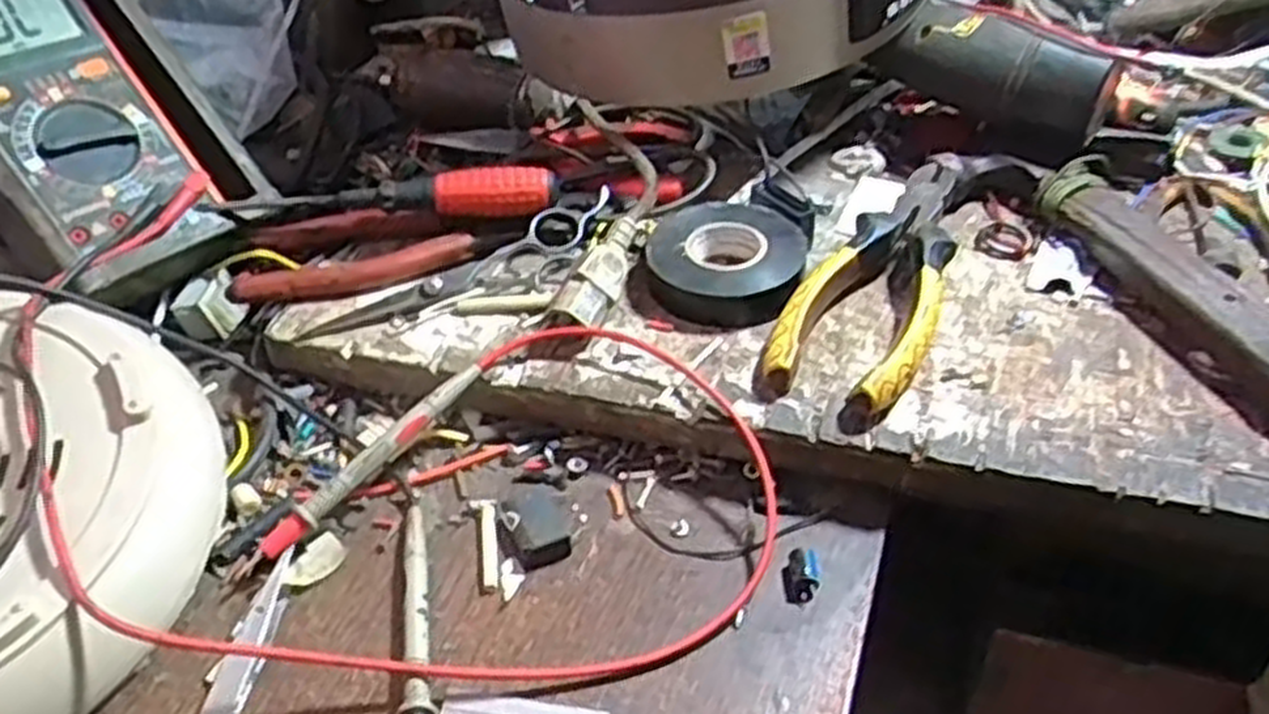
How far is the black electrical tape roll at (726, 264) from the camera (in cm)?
47.4
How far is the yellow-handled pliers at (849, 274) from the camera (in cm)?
45.5
